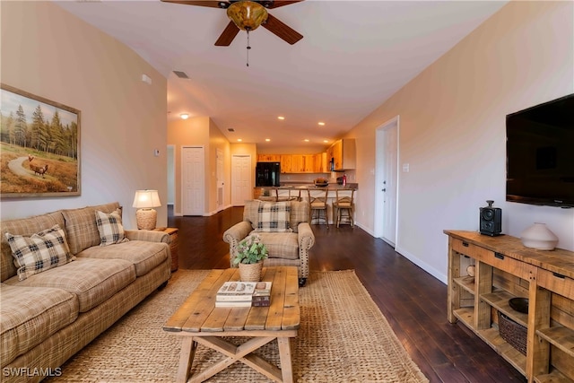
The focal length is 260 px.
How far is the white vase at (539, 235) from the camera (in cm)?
152.1
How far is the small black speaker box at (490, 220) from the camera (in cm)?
187.4
